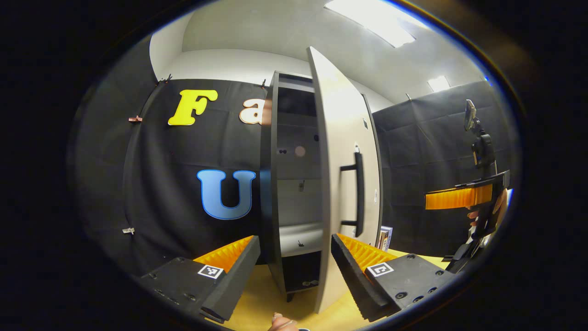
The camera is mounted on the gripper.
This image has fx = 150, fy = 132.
the surface at (x=216, y=97) → the cabinet at (x=294, y=138) length - 0.607 meters.
the surface at (x=289, y=147) depth - 0.661 meters.
sensor-to-surface at (x=411, y=182) distance - 1.004 meters.
depth at the cabinet at (x=294, y=138) - 0.674 meters.
the surface at (x=307, y=102)/the surface at (x=391, y=107) closer to camera - The surface at (x=307, y=102).
the surface at (x=177, y=140) camera range - 0.612 meters.
